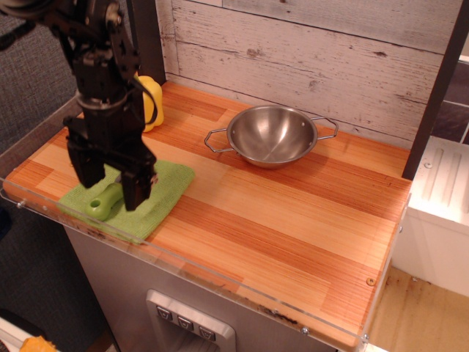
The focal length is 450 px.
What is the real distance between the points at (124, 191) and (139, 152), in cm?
4.1
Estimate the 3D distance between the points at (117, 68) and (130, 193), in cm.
11.1
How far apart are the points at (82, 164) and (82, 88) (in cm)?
9.3
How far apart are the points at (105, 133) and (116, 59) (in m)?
0.07
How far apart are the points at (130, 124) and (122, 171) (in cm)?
4.3
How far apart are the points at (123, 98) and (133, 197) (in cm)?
8.9
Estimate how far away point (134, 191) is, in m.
0.39
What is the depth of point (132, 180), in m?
0.38
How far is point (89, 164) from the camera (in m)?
0.42
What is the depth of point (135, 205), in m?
0.40
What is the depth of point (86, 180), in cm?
43.0
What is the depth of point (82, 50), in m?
0.34
